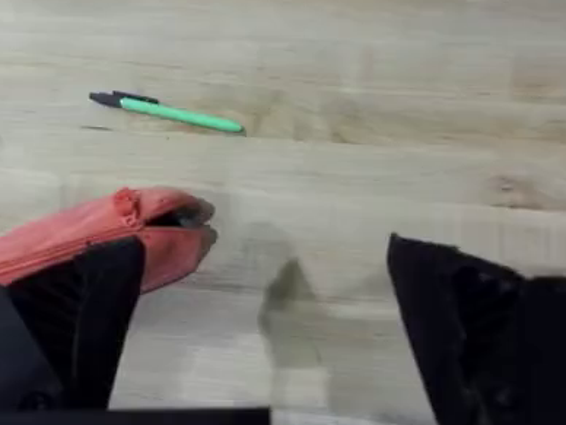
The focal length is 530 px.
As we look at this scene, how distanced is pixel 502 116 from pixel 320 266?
7.81 inches

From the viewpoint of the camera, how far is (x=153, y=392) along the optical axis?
1.456ft

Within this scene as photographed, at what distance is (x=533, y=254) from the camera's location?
434 mm

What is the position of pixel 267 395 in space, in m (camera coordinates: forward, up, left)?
(0.435, -0.149, 0.013)

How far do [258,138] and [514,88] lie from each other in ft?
0.722

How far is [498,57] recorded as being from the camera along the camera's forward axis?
464 mm

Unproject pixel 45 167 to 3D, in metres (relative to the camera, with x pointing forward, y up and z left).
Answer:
(0.485, 0.042, 0.219)

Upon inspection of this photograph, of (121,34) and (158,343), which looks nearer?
(158,343)

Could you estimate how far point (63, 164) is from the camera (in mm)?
484

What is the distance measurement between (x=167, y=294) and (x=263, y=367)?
0.102 metres

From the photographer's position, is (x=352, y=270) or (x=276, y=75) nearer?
(x=352, y=270)

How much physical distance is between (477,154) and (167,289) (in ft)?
0.939

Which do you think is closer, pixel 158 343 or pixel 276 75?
pixel 158 343

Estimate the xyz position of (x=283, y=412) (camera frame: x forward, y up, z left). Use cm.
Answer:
(43.2, -16.2, 0.0)

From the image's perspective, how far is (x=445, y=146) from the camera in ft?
1.493

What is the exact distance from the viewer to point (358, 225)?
45.1cm

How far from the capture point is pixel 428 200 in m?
0.449

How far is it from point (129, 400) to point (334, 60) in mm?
343

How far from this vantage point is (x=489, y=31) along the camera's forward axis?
0.468 metres

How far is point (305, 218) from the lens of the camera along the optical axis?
0.456 metres

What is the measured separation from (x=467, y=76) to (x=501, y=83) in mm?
28
